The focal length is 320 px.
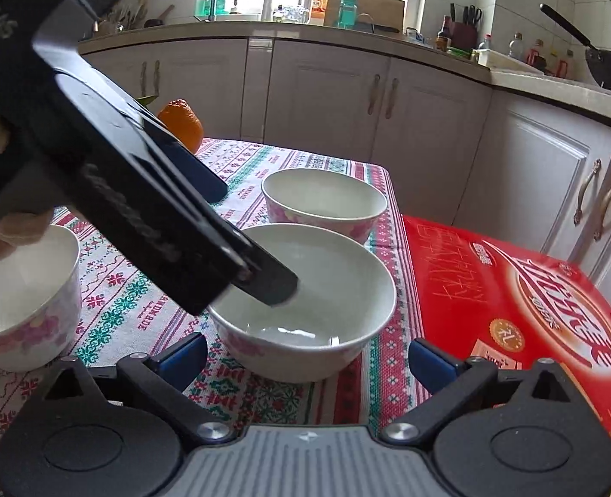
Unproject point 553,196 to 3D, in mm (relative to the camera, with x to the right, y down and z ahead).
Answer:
(557, -127, 556)

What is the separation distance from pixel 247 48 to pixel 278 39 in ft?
0.357

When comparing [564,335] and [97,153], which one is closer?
[97,153]

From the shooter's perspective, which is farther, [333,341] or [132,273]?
[132,273]

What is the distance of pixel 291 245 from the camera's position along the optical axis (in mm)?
214

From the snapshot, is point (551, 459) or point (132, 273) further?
point (132, 273)

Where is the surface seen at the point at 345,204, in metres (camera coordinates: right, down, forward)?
(0.038, -0.043, 0.309)

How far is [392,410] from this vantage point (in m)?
0.159

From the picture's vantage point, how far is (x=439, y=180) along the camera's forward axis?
1078mm

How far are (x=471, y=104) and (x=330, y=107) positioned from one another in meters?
0.486

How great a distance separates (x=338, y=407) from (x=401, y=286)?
12.8 centimetres

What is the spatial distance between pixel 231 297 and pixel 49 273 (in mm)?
144

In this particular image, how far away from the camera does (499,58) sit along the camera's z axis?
2.633ft

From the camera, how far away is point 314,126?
1035mm

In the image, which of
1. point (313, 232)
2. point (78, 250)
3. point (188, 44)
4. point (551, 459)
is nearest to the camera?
point (551, 459)

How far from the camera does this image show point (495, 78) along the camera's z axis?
772 millimetres

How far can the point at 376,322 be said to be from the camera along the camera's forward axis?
0.156 metres

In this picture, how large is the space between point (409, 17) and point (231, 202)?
4.810 ft

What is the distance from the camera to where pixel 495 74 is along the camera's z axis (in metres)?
0.764

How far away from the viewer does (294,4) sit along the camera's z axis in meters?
1.209

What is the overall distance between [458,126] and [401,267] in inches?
36.13

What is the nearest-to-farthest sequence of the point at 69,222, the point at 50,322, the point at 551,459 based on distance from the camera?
1. the point at 551,459
2. the point at 50,322
3. the point at 69,222

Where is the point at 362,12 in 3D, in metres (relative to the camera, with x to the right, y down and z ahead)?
(0.242, -1.040, 1.109)
